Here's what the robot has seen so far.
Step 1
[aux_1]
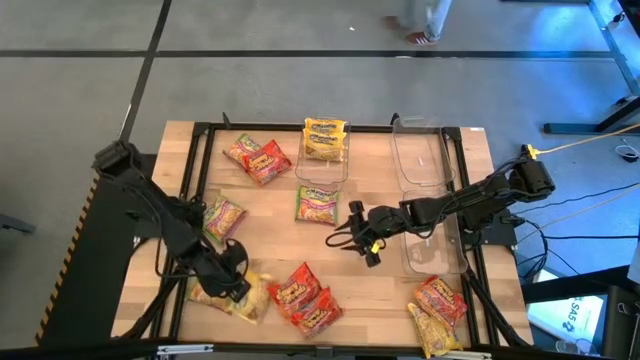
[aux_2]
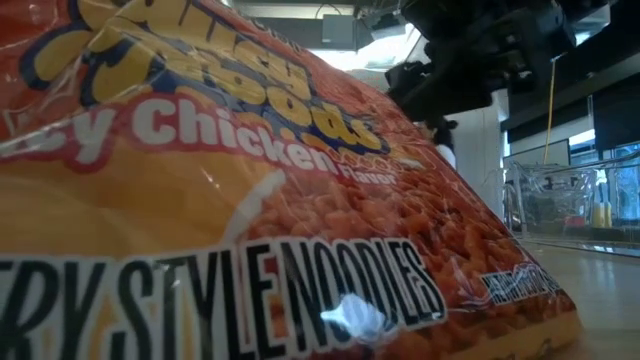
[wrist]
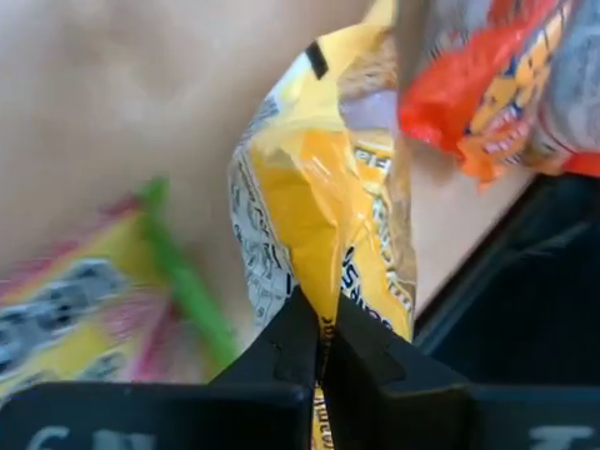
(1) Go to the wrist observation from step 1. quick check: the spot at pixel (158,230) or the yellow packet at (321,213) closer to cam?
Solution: The yellow packet at (321,213).
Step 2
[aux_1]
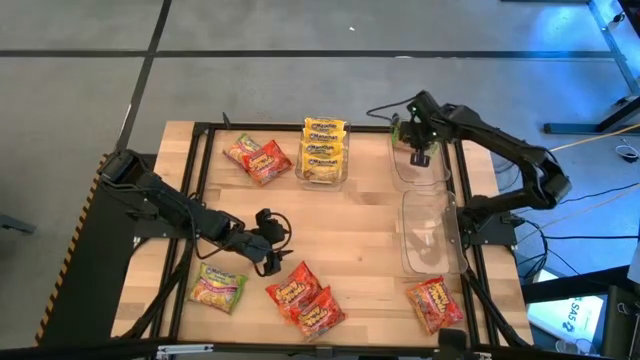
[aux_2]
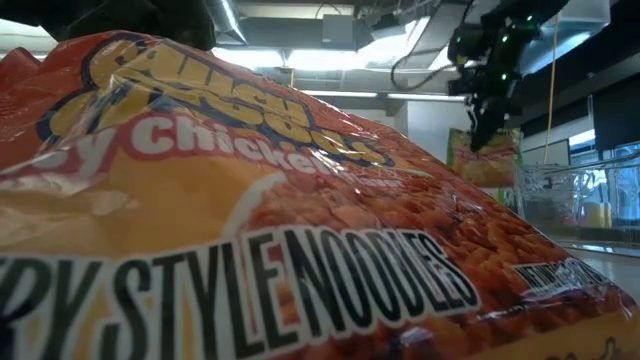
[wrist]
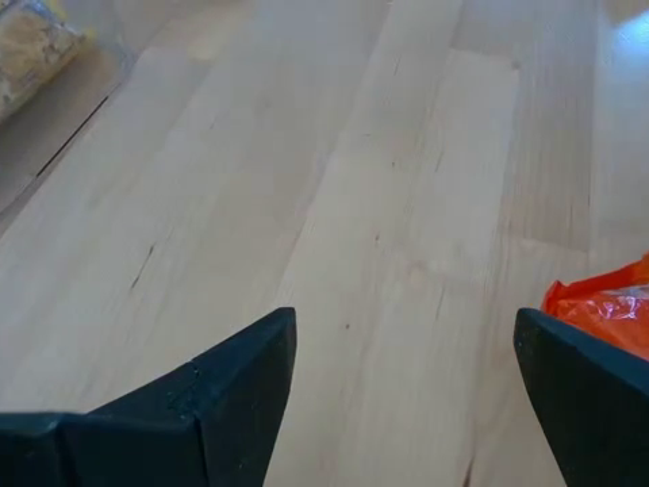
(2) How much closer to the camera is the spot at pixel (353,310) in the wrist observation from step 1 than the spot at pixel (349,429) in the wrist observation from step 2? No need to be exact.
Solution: 9cm.
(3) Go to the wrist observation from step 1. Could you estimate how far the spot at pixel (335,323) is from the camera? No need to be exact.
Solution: 8cm.
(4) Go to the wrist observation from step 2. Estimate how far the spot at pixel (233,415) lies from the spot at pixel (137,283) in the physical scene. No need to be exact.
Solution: 16cm.
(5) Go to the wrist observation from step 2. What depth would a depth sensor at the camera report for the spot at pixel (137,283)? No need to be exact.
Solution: 22cm.
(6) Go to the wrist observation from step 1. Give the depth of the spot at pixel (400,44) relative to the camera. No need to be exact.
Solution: 19cm.
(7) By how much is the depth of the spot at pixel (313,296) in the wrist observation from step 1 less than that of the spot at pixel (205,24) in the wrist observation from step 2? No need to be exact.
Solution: 22cm.
